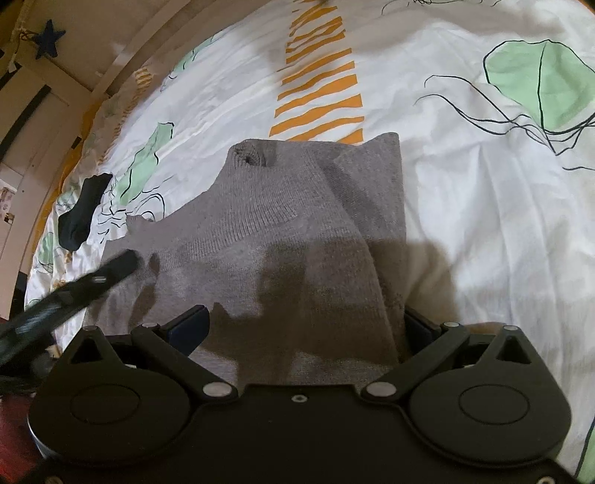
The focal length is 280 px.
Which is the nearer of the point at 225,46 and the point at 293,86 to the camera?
the point at 293,86

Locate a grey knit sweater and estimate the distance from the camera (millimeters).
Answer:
(290, 223), 151 millimeters

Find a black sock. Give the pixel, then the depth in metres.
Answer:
[81,212], 0.586 metres

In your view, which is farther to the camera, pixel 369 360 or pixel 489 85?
pixel 489 85

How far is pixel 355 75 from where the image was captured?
0.228m

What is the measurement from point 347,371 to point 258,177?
5.09 inches

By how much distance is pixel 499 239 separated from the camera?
4.18 inches

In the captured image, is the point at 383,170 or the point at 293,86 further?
the point at 293,86

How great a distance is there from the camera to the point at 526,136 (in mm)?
107

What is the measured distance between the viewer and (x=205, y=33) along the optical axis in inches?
28.45

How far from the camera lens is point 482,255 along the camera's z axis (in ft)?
0.362

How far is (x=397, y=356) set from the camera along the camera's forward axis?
4.08 inches

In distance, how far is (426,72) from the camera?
178 millimetres

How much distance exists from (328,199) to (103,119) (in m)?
1.363

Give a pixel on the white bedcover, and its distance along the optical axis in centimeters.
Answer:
(464, 185), 12.8 centimeters

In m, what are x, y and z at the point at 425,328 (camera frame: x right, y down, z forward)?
(0.047, 0.032, 0.095)

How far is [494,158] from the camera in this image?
0.120 meters

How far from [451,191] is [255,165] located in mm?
128

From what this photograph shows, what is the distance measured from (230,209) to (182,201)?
0.540 feet

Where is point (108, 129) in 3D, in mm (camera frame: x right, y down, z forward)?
(-810, -482, 882)
